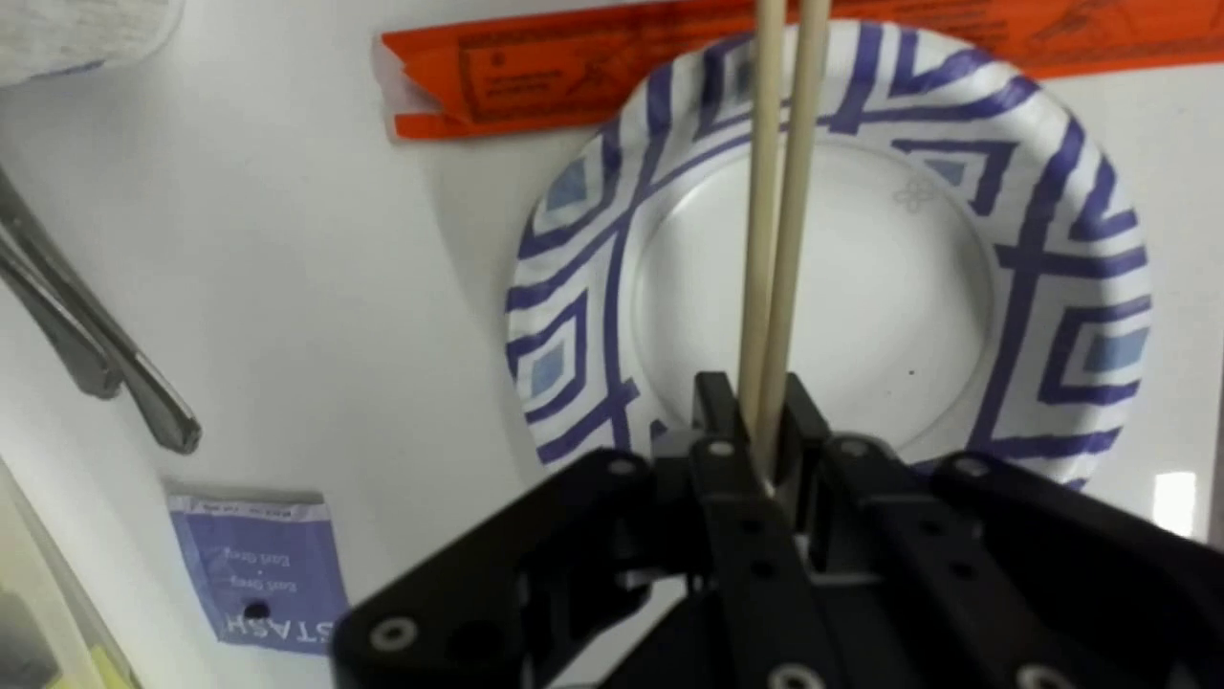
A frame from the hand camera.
Q: How far are the purple packet at 256,546 and the orange wrapper at 546,70 from each other in millimetres? Just the number.
A: 207
Q: is the purple packet thinner than 40 mm across
A: nope
Q: Which sits in front relative to the camera, the orange wrapper or the purple packet?
A: orange wrapper
